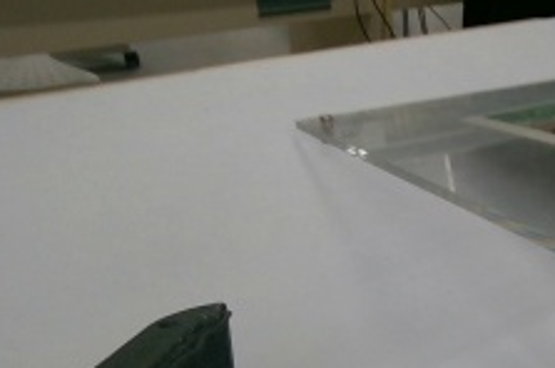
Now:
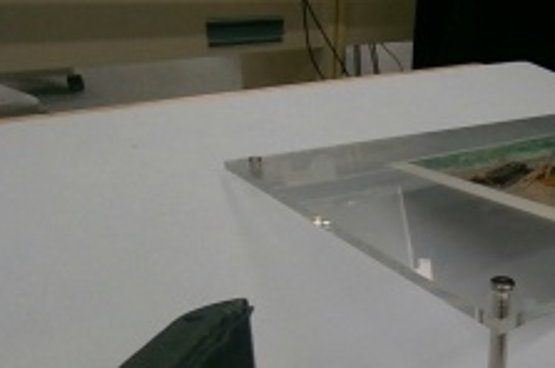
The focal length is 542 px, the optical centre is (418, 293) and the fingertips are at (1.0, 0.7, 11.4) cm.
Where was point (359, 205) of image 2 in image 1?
[441, 158]
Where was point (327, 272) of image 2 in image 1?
[406, 229]
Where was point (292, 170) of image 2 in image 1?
[364, 128]
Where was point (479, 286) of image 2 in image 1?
out of view
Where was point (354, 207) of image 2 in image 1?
[437, 161]
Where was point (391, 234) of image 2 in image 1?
[480, 187]
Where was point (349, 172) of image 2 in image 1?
[424, 128]
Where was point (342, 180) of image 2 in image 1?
[418, 135]
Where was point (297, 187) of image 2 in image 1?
[372, 144]
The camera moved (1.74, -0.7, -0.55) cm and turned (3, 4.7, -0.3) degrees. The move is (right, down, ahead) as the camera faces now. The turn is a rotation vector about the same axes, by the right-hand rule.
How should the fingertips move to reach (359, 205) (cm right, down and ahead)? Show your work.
Same point in image 1: (441, 158)
Lens distortion: small
With the camera's turn undone = (441, 158) rotated by (-3, -4.7, 0.3) degrees = (397, 188)
Parallax in x = 397 − 359 = 38 px
Pixels from centre = 397 − 418 = -21 px
Depth = (focal length × move right − pixels from centre × move ahead) / parallax = (542 × 1.74 − (-21) × (-0.55)) / 38 = (943.08 − 11.55) / 38 = 931.53 / 38 = 24.5 cm
Right of the camera = (x − centre x) × depth / focal length = (359 − 418) × 24.5 / 542 = -2.7 cm
Down from the camera = (y − centre y) × depth / focal length = (205 − 293) × 24.5 / 542 = -4.0 cm
From the fingertips = (right, down, depth) − fingertips = (-2.7, -4.0, 24.5) − (1.0, 0.7, 11.4) = (-3.7, -4.7, 13.1) cm
Between the fingers? no
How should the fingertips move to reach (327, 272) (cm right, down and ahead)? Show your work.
Same point in image 1: (406, 229)
Lens distortion: small
With the camera's turn undone = (406, 229) rotated by (-3, -4.7, 0.3) degrees = (362, 257)
Parallax in x = 362 − 327 = 35 px
Pixels from centre = 362 − 418 = -56 px
Depth = (focal length × move right − pixels from centre × move ahead) / parallax = (542 × 1.74 − (-56) × (-0.55)) / 35 = (943.08 − 30.8) / 35 = 912.28 / 35 = 26.1 cm
Right of the camera = (x − centre x) × depth / focal length = (327 − 418) × 26.1 / 542 = -4.4 cm
Down from the camera = (y − centre y) × depth / focal length = (272 − 293) × 26.1 / 542 = -1.0 cm
From the fingertips = (right, down, depth) − fingertips = (-4.4, -1.0, 26.1) − (1.0, 0.7, 11.4) = (-5.4, -1.7, 14.7) cm
Between the fingers? no
